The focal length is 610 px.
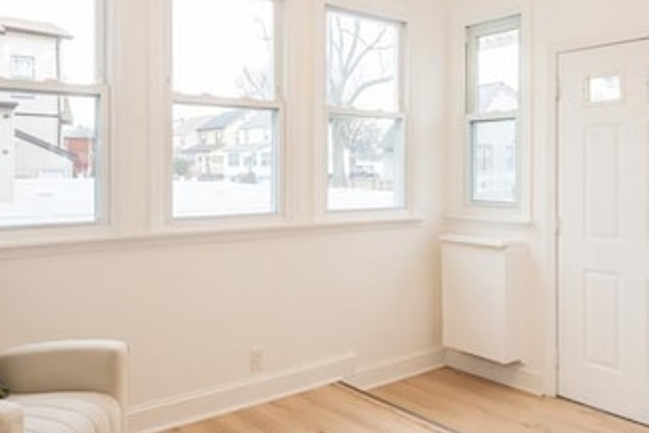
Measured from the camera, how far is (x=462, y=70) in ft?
13.1

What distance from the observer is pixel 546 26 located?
135 inches

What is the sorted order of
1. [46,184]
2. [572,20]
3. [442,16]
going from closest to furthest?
[46,184] < [572,20] < [442,16]

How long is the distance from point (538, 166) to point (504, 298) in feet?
2.64

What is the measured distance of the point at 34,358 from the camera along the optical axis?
7.70 ft

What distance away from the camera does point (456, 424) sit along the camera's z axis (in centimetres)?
323

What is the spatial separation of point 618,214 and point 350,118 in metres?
1.63

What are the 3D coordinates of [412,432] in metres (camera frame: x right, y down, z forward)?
(0.43, 1.03, 3.05)

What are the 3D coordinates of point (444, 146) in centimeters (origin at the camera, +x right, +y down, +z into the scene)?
(83, -49, 414)

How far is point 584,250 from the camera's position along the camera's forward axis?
3372 millimetres

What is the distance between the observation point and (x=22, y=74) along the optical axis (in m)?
2.69

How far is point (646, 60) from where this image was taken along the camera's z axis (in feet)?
9.83

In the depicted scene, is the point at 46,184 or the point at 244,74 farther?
the point at 244,74

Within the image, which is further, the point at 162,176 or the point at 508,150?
the point at 508,150

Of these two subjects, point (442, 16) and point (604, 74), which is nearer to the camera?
point (604, 74)

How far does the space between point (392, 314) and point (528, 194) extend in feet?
3.73

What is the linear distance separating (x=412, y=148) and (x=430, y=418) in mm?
1648

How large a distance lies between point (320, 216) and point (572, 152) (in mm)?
1484

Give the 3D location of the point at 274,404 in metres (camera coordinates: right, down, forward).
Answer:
(-0.26, 0.99, 3.39)

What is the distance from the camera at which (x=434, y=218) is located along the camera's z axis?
13.5ft

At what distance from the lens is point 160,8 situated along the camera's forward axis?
2.94 m

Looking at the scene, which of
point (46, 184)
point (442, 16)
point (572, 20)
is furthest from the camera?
point (442, 16)

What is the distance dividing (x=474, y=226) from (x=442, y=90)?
3.12 ft
